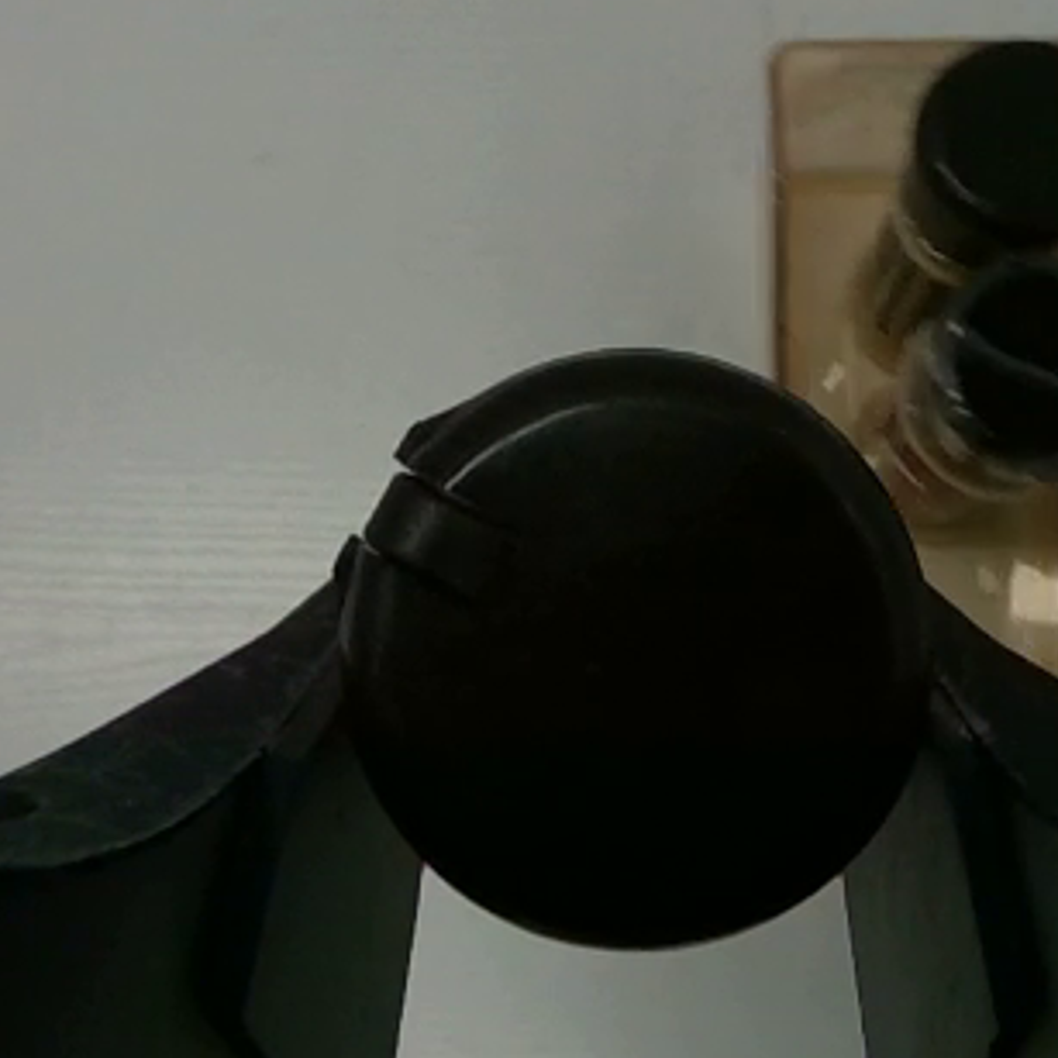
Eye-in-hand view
Could you tell me whether the black-capped bottle at (628, 580) would fit into a gap 0.88 in wide?
(A) Yes
(B) No
Answer: B
At what distance from the camera does the amber tray at (842, 115) appear?
(A) 28 in
(B) 61 in
(C) 6 in
(D) 13 in
Answer: D
